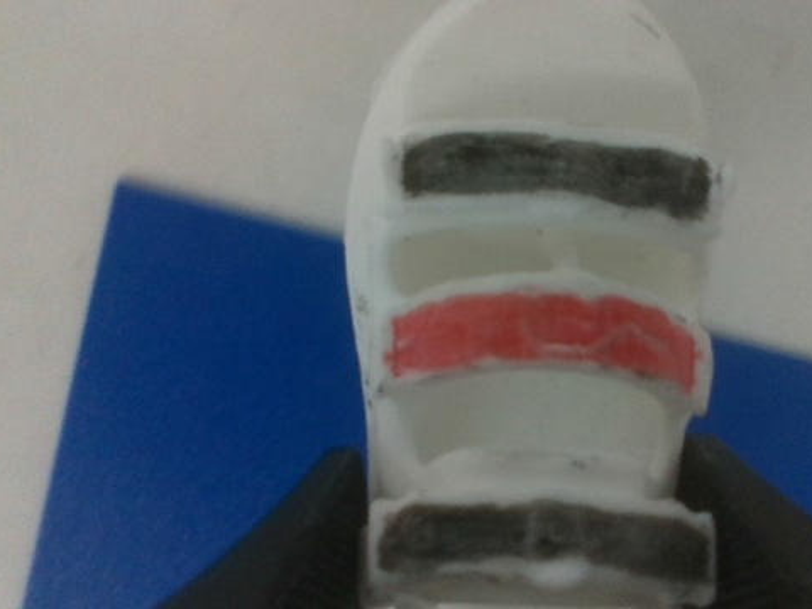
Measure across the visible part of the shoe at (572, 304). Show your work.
Actual size ~ 8.2 cm
Opposite edges: (351, 304), (701, 304)
Apparent size = 701 - 351 = 350 px
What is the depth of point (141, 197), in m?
0.166
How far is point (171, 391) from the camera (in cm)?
17.1
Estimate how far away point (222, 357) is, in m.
0.172
